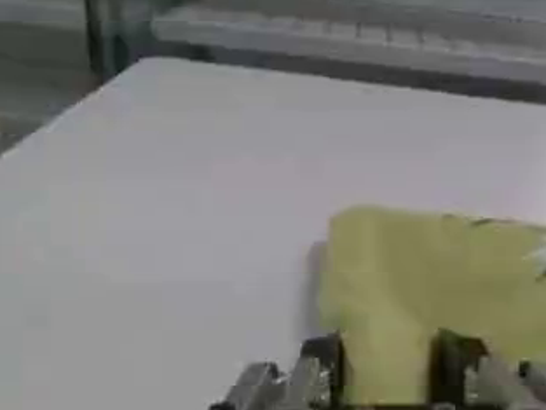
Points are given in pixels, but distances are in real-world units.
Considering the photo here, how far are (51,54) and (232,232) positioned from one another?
1320 millimetres

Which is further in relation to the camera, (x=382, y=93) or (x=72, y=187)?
(x=382, y=93)

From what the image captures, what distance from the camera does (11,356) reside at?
8.83 inches

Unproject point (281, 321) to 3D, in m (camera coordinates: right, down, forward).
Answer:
(0.005, 0.049, 0.245)

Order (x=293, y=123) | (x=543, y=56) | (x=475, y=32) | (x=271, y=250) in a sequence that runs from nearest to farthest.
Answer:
(x=271, y=250)
(x=293, y=123)
(x=543, y=56)
(x=475, y=32)

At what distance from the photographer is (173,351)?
0.23 meters

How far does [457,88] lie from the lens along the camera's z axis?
132.1cm

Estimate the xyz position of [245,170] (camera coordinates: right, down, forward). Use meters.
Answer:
(-0.016, -0.022, 0.375)

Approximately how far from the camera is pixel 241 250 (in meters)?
0.29

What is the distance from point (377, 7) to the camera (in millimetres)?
1247

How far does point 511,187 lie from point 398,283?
0.18 m

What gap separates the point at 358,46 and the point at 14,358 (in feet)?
2.90

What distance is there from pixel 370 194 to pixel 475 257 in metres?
0.12

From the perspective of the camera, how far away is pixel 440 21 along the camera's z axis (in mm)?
1180

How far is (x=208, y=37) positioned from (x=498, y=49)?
52.7 cm

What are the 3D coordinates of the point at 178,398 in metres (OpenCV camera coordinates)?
(-0.032, 0.068, 0.208)

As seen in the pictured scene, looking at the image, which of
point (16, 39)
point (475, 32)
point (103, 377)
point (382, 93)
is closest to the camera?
point (103, 377)

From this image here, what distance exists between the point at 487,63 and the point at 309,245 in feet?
2.67

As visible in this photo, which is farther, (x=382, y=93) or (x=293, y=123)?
(x=382, y=93)

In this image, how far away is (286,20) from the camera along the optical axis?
1.11 meters

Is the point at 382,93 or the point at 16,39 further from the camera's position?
the point at 16,39

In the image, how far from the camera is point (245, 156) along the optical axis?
39.5 centimetres

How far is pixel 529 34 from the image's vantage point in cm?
115.8
